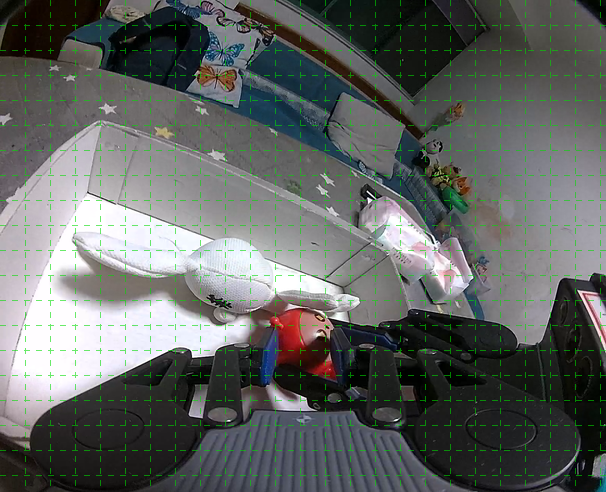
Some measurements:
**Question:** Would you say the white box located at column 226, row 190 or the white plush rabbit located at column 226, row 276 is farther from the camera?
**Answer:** The white box

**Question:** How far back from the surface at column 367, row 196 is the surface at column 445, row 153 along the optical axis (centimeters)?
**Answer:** 168.0 cm

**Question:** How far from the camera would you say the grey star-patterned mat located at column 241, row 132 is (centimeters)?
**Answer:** 38.1 cm

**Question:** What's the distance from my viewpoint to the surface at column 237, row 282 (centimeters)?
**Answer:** 16.9 cm

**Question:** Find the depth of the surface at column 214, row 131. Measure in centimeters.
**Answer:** 33.7 cm

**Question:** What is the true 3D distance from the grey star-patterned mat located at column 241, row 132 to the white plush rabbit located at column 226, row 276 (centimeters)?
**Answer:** 30.1 cm

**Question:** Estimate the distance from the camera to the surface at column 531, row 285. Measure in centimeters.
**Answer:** 151.3 cm

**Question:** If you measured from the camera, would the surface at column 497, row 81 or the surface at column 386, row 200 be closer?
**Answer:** The surface at column 386, row 200

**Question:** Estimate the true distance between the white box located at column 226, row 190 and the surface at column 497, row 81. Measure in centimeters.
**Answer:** 291.1 cm

